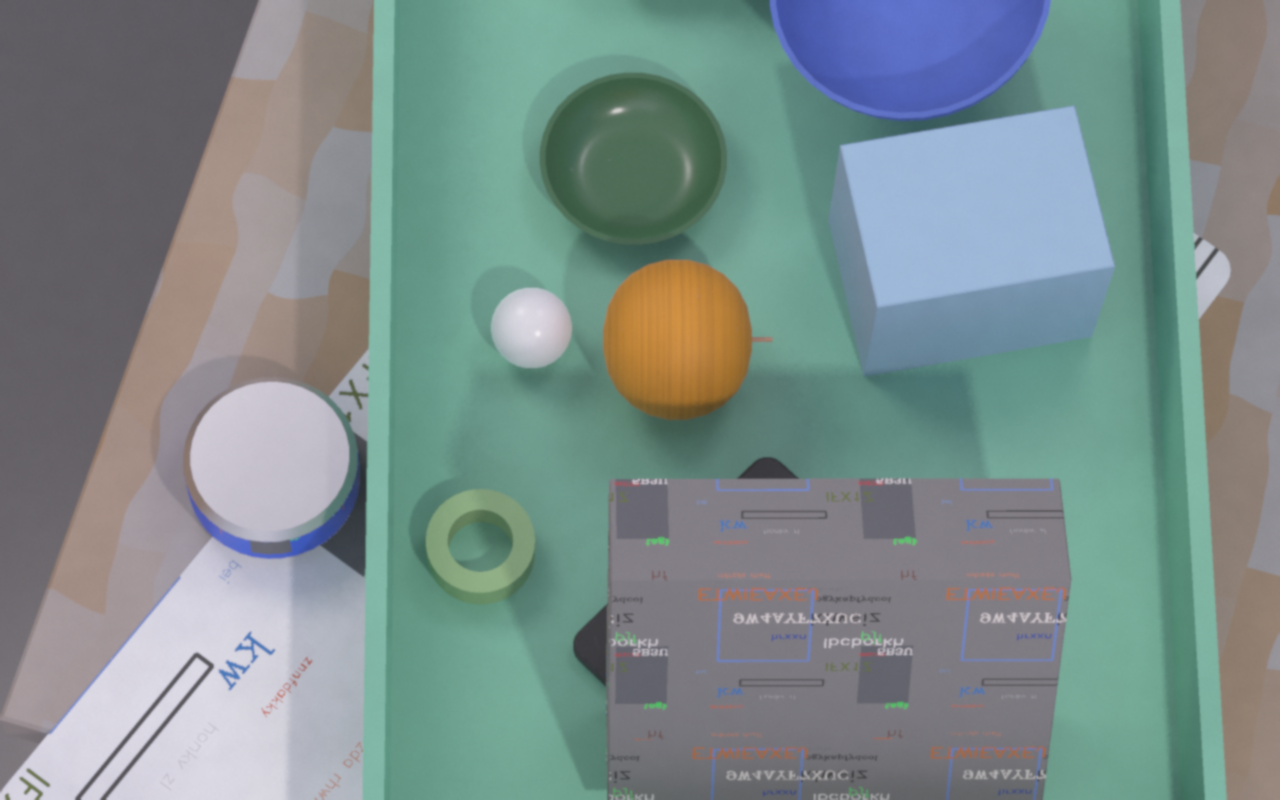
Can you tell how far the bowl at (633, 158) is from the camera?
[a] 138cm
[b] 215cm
[b]
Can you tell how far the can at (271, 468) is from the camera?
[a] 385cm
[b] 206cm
[b]
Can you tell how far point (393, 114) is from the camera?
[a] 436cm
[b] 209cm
[b]
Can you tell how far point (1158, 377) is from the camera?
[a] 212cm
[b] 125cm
[a]
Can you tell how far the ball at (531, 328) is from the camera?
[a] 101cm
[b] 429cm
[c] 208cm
[c]
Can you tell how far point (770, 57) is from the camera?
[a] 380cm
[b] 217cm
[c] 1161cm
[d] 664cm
[b]
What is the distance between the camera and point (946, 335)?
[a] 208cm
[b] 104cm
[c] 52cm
[a]
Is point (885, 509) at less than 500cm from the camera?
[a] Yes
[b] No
[a]
